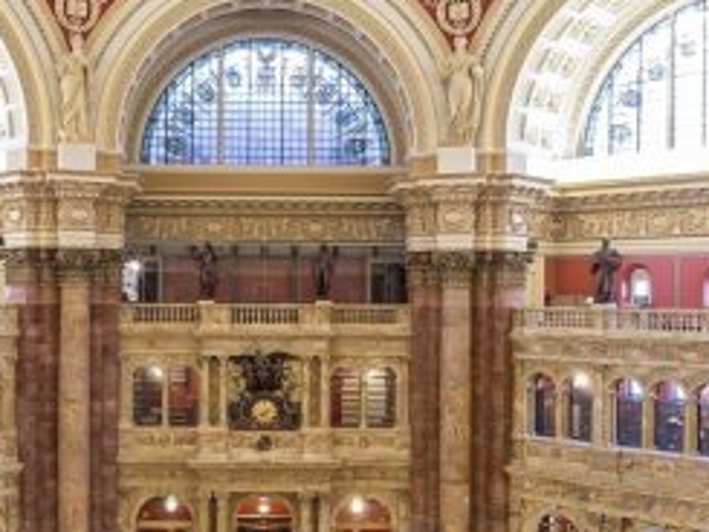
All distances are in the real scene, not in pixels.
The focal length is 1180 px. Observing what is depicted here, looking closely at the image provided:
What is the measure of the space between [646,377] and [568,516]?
447 centimetres

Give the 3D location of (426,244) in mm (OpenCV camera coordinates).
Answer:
(1918, -582, 32262)

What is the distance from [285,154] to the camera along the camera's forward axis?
35838 mm

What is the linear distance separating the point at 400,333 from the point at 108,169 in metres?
9.24

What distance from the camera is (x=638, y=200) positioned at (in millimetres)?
32877

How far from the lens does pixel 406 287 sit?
116 ft

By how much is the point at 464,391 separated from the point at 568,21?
10.2 m

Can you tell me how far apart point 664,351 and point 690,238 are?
4.33 metres

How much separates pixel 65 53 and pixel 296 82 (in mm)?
7723

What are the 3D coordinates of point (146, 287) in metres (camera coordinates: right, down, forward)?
(-6.39, 0.66, 35.58)

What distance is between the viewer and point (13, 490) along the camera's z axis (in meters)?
30.9

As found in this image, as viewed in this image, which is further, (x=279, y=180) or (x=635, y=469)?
(x=279, y=180)

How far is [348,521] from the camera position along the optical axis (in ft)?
112

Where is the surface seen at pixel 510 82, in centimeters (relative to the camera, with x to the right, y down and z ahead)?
(405, -483, 3146)

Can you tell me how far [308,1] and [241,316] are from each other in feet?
29.0

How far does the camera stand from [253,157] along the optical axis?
35801 mm

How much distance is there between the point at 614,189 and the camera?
33.2 metres

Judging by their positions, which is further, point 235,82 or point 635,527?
point 235,82

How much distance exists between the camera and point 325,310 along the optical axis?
1295 inches

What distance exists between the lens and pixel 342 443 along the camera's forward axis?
108 feet
